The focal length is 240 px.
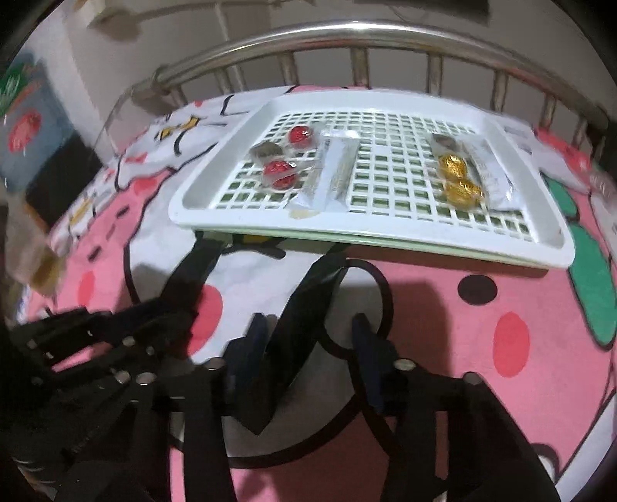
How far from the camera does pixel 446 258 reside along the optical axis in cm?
13.9

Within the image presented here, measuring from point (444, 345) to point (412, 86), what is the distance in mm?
437

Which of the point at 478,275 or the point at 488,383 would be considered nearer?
the point at 488,383

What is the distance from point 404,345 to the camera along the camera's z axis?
0.378 ft

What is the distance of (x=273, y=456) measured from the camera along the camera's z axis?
90 millimetres

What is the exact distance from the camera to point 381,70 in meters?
0.312

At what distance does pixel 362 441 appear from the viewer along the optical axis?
0.090 m

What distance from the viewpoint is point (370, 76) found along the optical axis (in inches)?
12.92

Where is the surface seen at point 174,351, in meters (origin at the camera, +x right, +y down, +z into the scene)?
(-0.086, 0.061, 0.130)

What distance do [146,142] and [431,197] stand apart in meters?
0.497

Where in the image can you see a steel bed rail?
(347, 35)

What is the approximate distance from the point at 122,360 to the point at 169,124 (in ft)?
1.677

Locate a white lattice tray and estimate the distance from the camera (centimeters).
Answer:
(184, 207), 15.7 centimeters

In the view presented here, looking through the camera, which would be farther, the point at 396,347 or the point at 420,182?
the point at 420,182

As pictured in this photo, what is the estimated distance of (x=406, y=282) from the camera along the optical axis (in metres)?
0.136

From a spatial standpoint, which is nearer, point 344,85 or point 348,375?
point 348,375

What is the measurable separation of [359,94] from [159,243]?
291 millimetres

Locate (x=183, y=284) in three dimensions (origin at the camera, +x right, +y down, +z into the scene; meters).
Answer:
(-0.083, 0.018, 0.146)

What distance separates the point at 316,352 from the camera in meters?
0.121
